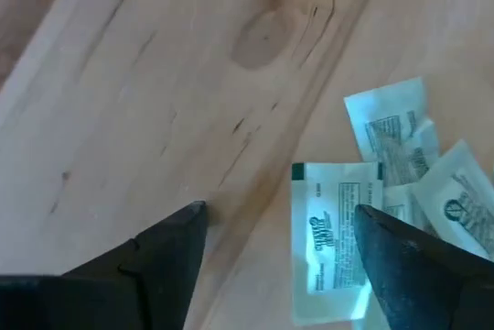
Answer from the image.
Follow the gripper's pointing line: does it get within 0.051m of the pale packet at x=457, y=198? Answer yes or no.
no

